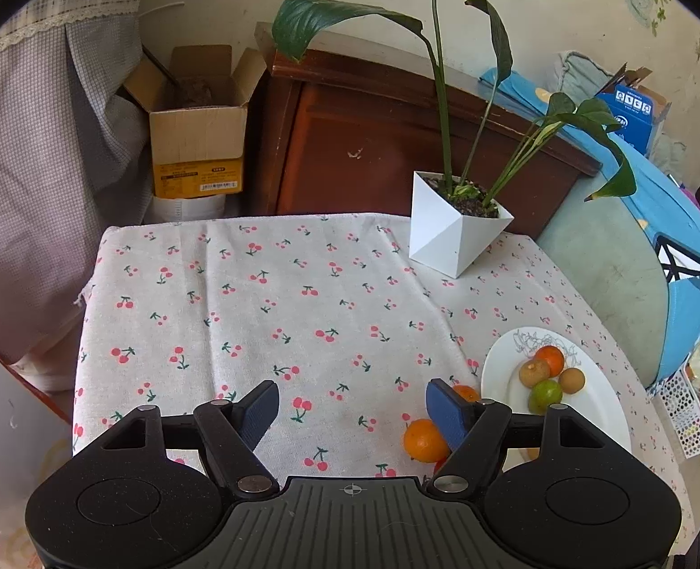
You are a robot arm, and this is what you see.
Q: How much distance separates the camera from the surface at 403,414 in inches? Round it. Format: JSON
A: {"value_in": 9}
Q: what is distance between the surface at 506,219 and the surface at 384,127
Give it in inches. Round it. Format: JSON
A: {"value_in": 6}
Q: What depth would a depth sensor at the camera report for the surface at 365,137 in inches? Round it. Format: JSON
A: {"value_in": 12}
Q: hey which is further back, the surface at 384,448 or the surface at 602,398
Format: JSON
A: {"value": "surface at 602,398"}
